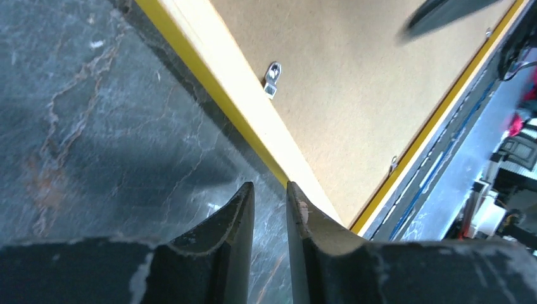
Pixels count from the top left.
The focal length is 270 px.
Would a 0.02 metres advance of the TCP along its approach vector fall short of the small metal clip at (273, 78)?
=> Yes.
